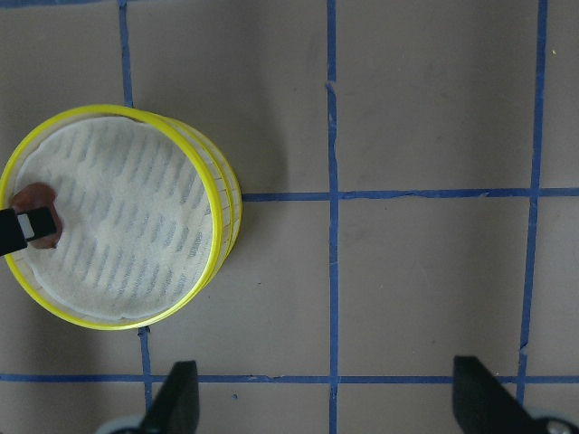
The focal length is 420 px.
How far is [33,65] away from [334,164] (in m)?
0.374

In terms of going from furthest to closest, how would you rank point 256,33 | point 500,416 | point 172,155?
1. point 256,33
2. point 172,155
3. point 500,416

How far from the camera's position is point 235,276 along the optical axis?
1.706 ft

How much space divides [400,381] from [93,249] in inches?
15.52

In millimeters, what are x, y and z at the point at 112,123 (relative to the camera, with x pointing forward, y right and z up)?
(402, -171, 90)

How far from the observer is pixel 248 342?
532mm

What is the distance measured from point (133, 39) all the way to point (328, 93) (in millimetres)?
235

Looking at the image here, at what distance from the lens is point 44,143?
401mm

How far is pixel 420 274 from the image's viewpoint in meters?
0.510

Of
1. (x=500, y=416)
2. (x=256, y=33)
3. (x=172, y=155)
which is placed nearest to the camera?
(x=500, y=416)

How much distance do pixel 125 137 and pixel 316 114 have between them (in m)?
0.210

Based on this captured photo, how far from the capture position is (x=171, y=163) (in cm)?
41.3

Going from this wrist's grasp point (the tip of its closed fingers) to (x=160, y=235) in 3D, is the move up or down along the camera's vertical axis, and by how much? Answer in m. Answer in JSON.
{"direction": "up", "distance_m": 0.039}

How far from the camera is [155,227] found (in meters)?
0.425

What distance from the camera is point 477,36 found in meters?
0.468

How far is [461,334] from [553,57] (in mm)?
337

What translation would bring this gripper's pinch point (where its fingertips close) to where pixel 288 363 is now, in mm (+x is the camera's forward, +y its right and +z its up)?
(373, -16, -127)

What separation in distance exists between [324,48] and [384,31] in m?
0.069

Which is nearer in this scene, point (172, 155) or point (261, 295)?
point (172, 155)

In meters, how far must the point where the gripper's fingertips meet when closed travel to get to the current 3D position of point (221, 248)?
0.254

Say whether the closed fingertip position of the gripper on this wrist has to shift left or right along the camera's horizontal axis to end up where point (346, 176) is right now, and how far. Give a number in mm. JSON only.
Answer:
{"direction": "right", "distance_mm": 54}

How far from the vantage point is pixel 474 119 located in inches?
18.93

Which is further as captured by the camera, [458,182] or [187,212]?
[458,182]

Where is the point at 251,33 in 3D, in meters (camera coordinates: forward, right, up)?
(0.479, -0.045, 0.209)

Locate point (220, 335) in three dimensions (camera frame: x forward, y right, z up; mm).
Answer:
(532, -90, -150)

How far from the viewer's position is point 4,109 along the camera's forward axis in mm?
505
